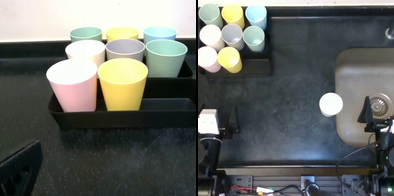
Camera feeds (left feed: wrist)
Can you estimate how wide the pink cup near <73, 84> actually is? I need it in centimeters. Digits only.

6.6

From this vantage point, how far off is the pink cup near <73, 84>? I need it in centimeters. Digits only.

24.1

